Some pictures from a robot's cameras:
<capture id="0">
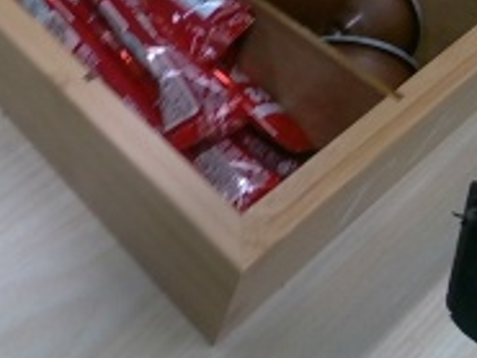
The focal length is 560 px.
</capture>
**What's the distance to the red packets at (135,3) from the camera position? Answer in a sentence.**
The distance between the lens and the red packets at (135,3) is 7.8 inches.

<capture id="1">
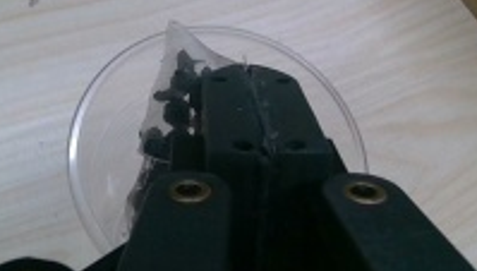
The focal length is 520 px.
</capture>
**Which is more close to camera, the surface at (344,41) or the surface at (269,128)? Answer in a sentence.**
In the comparison between the surface at (344,41) and the surface at (269,128), the closer to the camera is the surface at (269,128).

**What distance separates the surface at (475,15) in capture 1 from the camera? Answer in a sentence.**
The distance between the lens and the surface at (475,15) in capture 1 is 11.1 inches.

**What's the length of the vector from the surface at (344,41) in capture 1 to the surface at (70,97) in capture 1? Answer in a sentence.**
A straight line from the surface at (344,41) in capture 1 to the surface at (70,97) in capture 1 would be 5.3 inches long.

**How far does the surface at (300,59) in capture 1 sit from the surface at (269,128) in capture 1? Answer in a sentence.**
Going straight from the surface at (269,128) in capture 1 to the surface at (300,59) in capture 1 covers 6.5 inches.

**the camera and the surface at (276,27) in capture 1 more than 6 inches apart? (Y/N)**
Y

